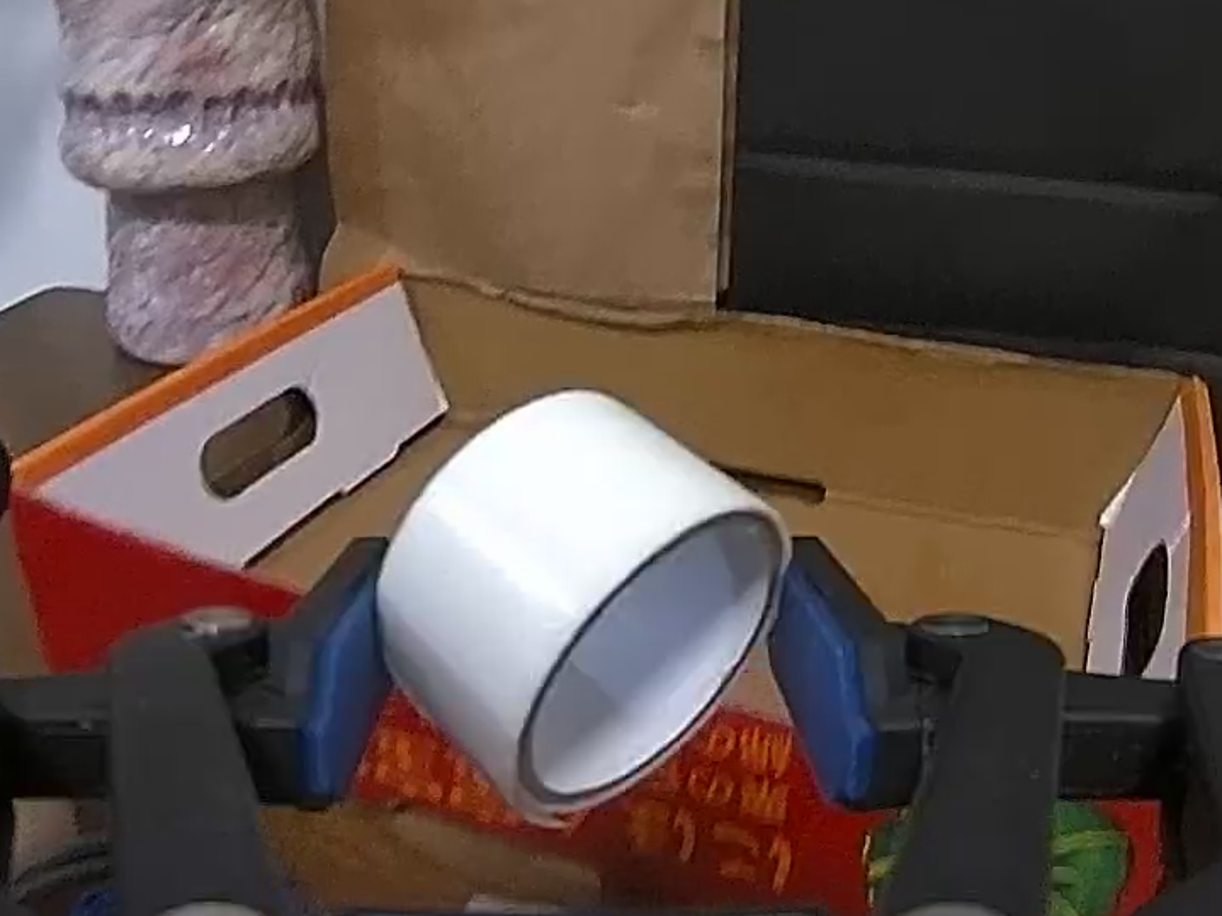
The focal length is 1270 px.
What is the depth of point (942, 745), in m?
0.08
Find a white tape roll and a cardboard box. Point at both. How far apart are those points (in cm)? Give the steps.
White tape roll: at (580, 587), depth ≈ 11.4 cm
Cardboard box: at (1052, 495), depth ≈ 44.6 cm
Offset across the image ≈ 18.3 cm
Depth offset = 44.6 - 11.4 = 33.2 cm
Distance = sqrt(offset across the image^2 + depth offset^2) = sqrt(18.3^2 + 33.2^2) = 37.9 cm
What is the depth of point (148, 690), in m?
0.09
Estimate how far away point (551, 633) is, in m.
0.11
